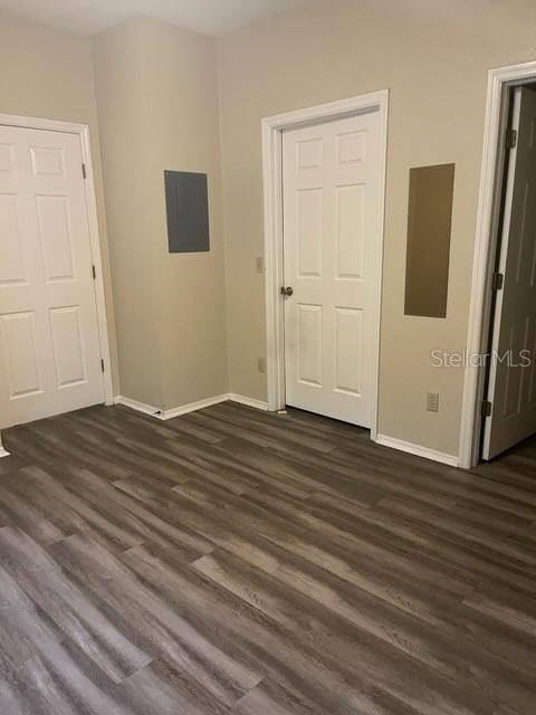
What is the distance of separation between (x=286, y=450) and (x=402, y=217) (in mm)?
1570

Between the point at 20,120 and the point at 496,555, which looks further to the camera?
the point at 20,120

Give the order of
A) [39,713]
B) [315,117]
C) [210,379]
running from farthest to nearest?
[210,379], [315,117], [39,713]

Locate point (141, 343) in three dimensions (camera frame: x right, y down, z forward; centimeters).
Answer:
(-95, -10, 397)

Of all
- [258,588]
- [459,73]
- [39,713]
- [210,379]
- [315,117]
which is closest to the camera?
[39,713]

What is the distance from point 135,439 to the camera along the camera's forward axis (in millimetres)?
3564

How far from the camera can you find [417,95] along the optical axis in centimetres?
283

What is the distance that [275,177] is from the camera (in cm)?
367

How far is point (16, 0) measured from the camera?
3.10 metres

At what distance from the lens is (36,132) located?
3.59m

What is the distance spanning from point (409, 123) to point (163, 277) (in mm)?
1874

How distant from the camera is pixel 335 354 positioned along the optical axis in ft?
12.1

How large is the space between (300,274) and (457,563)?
219cm

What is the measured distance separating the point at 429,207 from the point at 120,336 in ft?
8.20

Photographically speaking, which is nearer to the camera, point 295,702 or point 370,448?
point 295,702

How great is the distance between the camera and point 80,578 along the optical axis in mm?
2152

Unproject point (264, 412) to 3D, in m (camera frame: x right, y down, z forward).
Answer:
(-0.03, 0.42, 4.05)

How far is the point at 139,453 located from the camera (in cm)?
335

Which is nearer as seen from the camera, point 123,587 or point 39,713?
point 39,713

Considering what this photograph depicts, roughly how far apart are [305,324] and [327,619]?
7.38ft

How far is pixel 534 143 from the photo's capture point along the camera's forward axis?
284 cm

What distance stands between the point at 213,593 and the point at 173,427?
1.84 m

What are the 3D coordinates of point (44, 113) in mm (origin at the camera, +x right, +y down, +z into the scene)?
(-1523, -1660, 3594)
